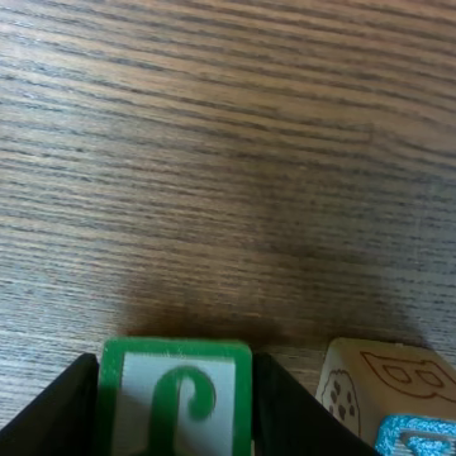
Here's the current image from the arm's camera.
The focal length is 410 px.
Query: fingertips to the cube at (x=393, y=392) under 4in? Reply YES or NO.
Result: YES.
